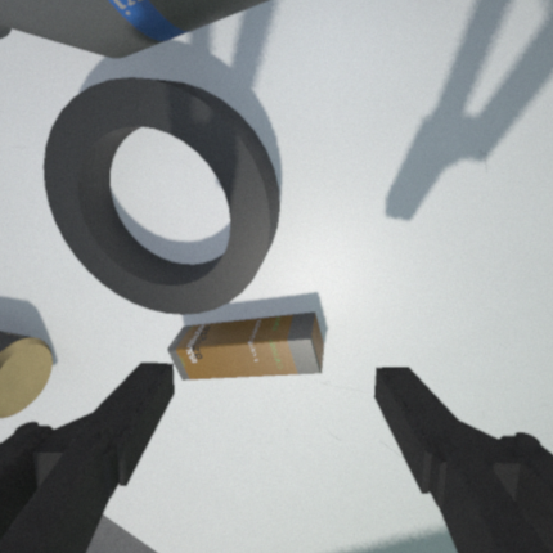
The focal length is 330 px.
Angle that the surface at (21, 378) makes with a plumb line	0 degrees
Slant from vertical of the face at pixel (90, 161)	1 degree
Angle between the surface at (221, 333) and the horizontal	90 degrees
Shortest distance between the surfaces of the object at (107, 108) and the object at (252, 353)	0.02 meters
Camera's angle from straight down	32 degrees
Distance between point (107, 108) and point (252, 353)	0.13 meters
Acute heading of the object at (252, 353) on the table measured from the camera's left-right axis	16 degrees
